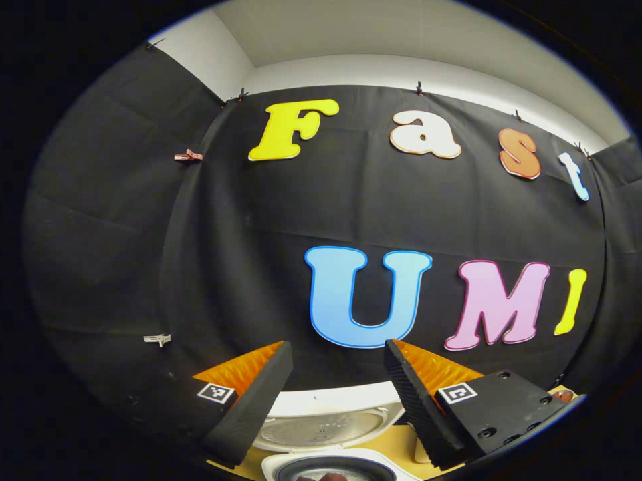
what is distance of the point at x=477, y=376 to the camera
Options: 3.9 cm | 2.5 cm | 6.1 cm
6.1 cm
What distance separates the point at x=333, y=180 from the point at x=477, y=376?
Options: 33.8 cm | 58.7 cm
58.7 cm
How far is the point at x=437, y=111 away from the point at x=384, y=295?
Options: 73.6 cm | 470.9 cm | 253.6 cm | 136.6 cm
73.6 cm
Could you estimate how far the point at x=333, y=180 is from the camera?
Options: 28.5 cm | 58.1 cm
58.1 cm
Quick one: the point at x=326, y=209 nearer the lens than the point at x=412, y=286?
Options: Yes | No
No
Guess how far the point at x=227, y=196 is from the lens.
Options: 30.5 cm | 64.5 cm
64.5 cm
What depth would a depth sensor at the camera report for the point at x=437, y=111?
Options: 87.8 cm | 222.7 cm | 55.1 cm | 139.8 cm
55.1 cm
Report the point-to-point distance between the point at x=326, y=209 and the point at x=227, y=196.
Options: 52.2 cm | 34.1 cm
34.1 cm
